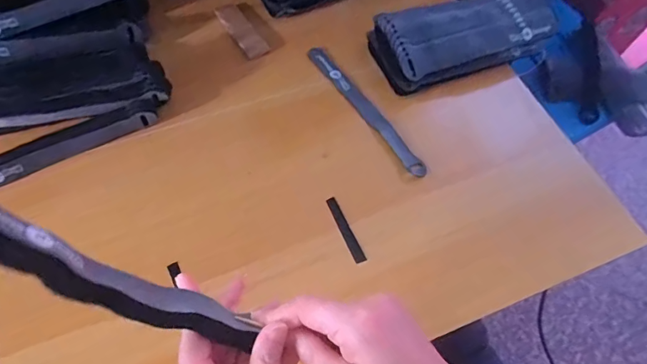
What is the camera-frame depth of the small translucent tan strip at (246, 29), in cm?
52.0
